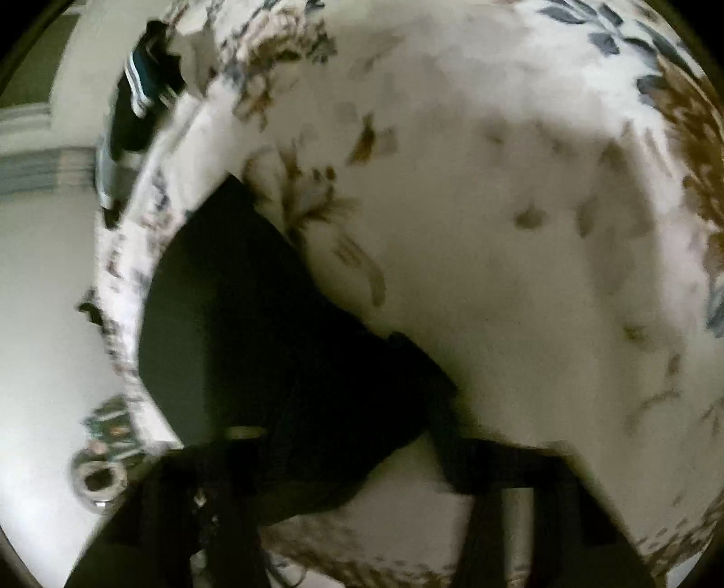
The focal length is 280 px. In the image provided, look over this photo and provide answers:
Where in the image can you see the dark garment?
[254,326]

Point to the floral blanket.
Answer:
(498, 226)

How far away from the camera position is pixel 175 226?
0.251 metres
